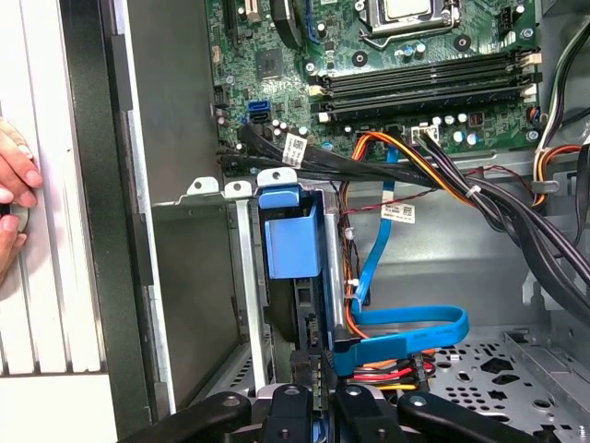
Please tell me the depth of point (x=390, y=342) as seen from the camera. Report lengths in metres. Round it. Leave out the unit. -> 0.16
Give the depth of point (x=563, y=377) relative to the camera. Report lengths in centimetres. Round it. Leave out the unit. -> 23
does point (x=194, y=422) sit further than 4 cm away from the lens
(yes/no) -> Yes
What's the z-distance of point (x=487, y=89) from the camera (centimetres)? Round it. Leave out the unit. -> 26
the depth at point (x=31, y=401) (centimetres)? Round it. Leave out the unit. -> 38
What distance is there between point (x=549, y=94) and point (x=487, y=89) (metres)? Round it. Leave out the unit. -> 0.05
